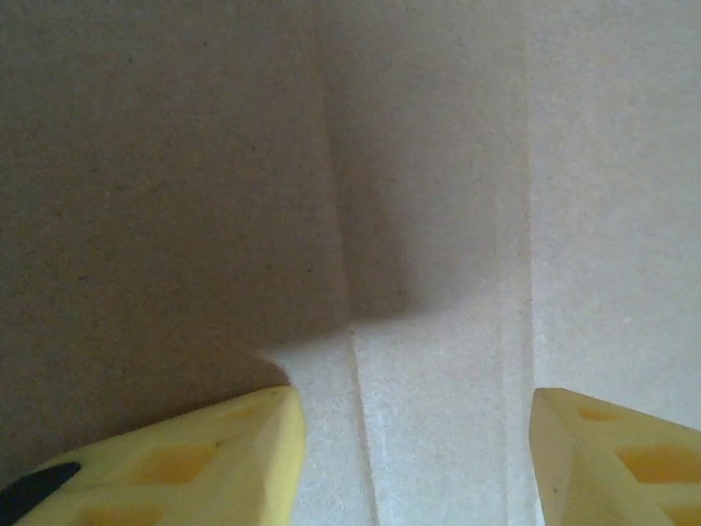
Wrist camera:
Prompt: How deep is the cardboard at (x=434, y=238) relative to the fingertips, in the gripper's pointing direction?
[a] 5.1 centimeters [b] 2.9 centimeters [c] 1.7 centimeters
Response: [b]

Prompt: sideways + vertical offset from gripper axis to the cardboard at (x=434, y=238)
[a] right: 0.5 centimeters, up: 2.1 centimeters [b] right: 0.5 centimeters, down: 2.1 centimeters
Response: [a]

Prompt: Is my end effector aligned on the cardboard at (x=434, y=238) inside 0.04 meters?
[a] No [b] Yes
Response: [b]

